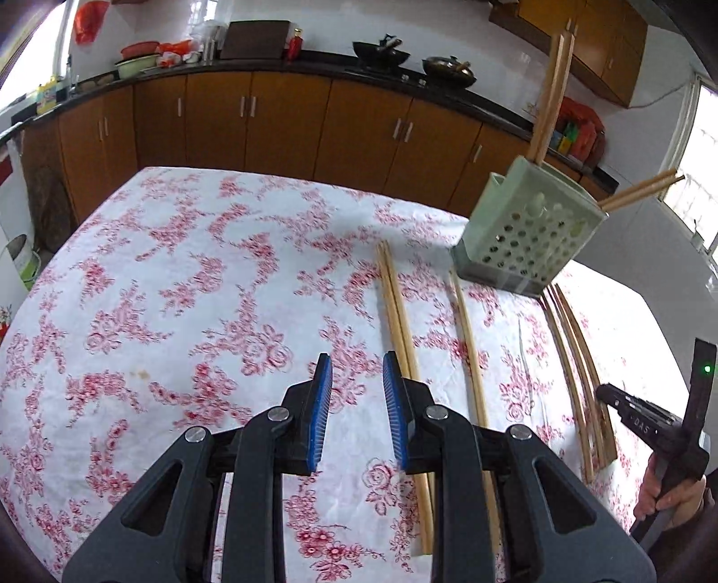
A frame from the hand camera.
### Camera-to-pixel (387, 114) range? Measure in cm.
110.0

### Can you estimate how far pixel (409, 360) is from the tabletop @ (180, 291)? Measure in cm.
18.3

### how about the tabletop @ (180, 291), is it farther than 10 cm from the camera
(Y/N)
Y

